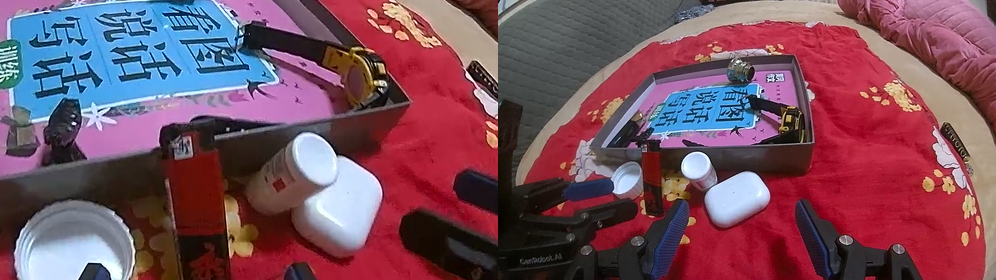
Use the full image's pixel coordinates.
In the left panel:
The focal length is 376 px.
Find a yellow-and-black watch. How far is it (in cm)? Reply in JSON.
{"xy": [356, 65], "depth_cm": 21.9}
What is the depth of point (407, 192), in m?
0.21
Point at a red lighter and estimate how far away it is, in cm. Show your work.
Location: (197, 229)
Edges: (172, 218), (225, 214)
Span in the image = √((225 - 172)² + (218 - 214)²) = 53 px
Real span ≈ 2.2 cm
Distance from the camera = focal length × real span / span in the image = 376 × 2.2 / 53 = 15.6 cm
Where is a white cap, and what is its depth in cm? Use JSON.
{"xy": [72, 251], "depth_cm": 14.9}
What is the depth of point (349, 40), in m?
0.25
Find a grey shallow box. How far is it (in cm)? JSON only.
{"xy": [142, 168], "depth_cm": 15.6}
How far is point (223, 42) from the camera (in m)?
0.26
